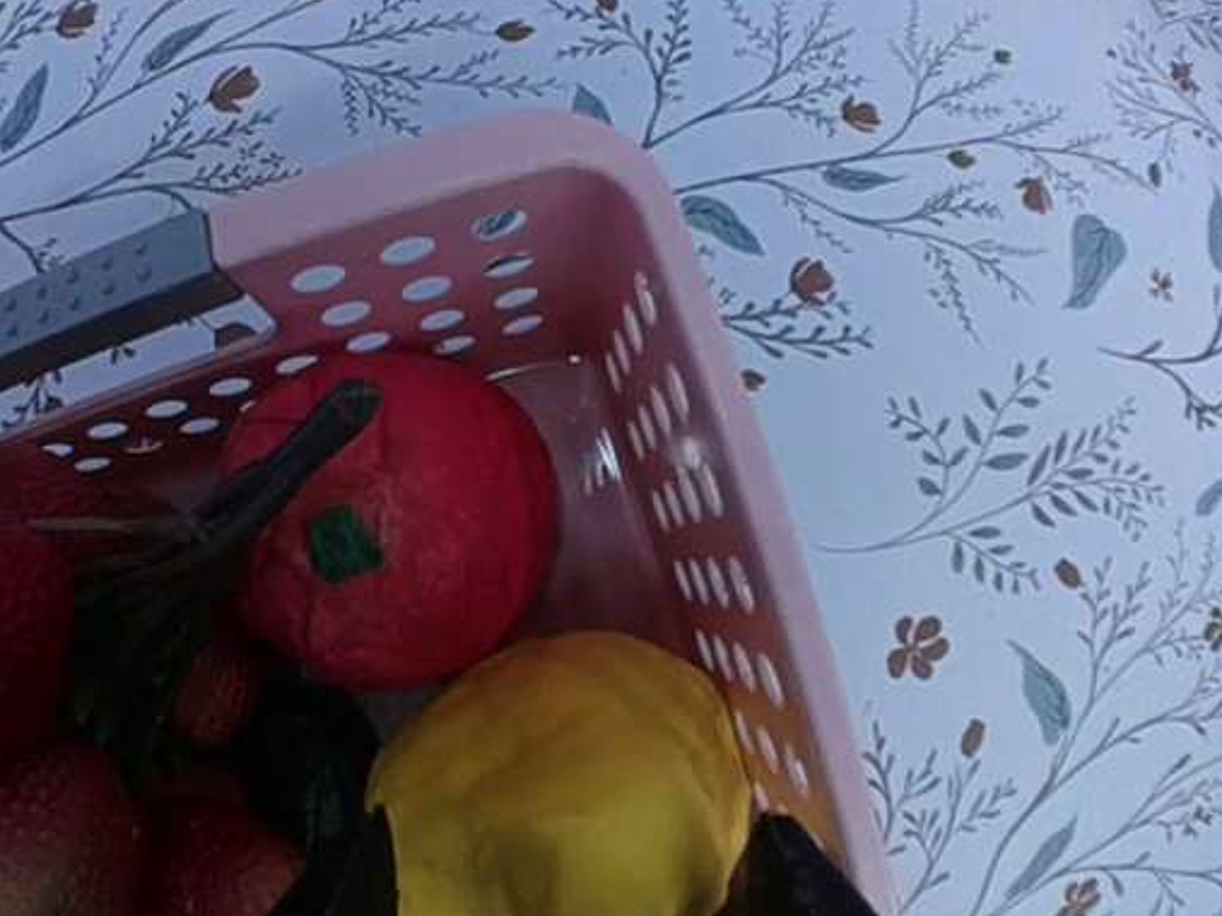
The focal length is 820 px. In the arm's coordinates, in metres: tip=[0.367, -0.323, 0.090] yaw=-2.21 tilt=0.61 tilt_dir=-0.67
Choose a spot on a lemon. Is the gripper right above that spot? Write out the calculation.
Lemon: pixel (567, 806)
Where the gripper would land: (571, 837)
Gap right in the picture ≈ 0.000 m
Gap up in the picture ≈ 0.004 m
Picture right, in the arm's axes = (cos(yaw), sin(yaw)) = (cos(-2.21), sin(-2.21)) = (-0.597, -0.803)
Picture up, in the arm's axes = (-sin(yaw), cos(yaw)) = (0.803, -0.597)
Move = gap right · picture right + gap up · picture up = 0.000 · (-0.597, -0.803) + 0.004 · (0.803, -0.597) = (0.003, -0.002) m
New position = tip + move = (0.367, -0.323) + (0.003, -0.002) = (0.370, -0.325) m
Length of the move = √(0.003² + (-0.002)²) = 0.004 m
Lined up (within 0.02 m)? 0.004 < 0.02, so yes
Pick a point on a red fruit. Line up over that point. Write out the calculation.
Red fruit: pixel (408, 555)
Where the gripper would land: (571, 837)
Gap right in the picture ≈ -0.024 m
Gap up in the picture ≈ 0.038 m
Picture right, in the arm's axes = (cos(yaw), sin(yaw)) = (cos(-2.21), sin(-2.21)) = (-0.597, -0.803)
Picture up, in the arm's axes = (-sin(yaw), cos(yaw)) = (0.803, -0.597)
Move = gap right · picture right + gap up · picture up = -0.024 · (-0.597, -0.803) + 0.038 · (0.803, -0.597) = (0.045, -0.003) m
New position = tip + move = (0.367, -0.323) + (0.045, -0.003) = (0.412, -0.326) m
Length of the move = √(0.045² + (-0.003)²) = 0.045 m
Lined up already (within 0.02 m)? 0.045 ≥ 0.02, so no
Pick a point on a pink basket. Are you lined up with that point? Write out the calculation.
Pink basket: pixel (519, 247)
Where the gripper would land: (571, 837)
Gap right in the picture ≈ -0.008 m
Gap up in the picture ≈ 0.088 m
Picture right, in the arm's axes = (cos(yaw), sin(yaw)) = (cos(-2.21), sin(-2.21)) = (-0.597, -0.803)
Picture up, in the arm's axes = (-sin(yaw), cos(yaw)) = (0.803, -0.597)
Move = gap right · picture right + gap up · picture up = -0.008 · (-0.597, -0.803) + 0.088 · (0.803, -0.597) = (0.075, -0.046) m
New position = tip + move = (0.367, -0.323) + (0.075, -0.046) = (0.442, -0.369) m
Length of the move = √(0.075² + (-0.046)²) = 0.088 m
Lined up (within 0.02 m)? 0.088 ≥ 0.02, so no
